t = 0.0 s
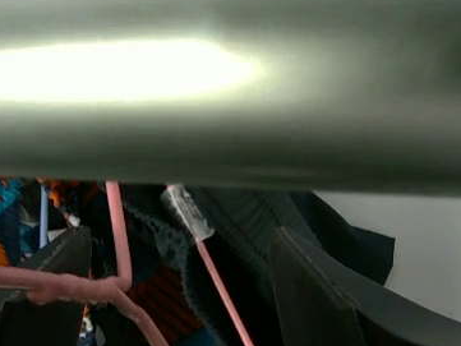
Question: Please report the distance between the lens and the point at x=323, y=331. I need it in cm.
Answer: 9.5

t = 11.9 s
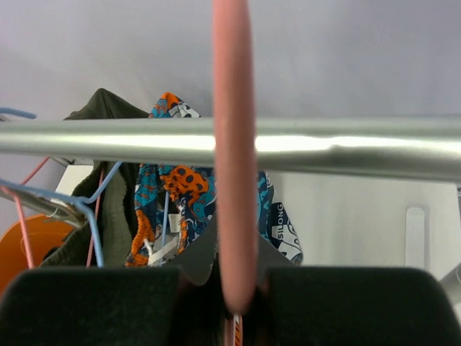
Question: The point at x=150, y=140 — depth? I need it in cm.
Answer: 12.0

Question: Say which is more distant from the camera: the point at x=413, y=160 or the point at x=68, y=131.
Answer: point at x=68, y=131

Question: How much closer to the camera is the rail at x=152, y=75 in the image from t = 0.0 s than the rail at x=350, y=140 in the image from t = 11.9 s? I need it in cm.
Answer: 3.3

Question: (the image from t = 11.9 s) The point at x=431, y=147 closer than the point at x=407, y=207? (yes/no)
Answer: Yes.

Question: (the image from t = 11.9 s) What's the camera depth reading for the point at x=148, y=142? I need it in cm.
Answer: 12.1

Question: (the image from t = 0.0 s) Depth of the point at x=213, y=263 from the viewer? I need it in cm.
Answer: 24.1

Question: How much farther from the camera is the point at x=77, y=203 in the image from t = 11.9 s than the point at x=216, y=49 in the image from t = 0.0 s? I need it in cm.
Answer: 19.1

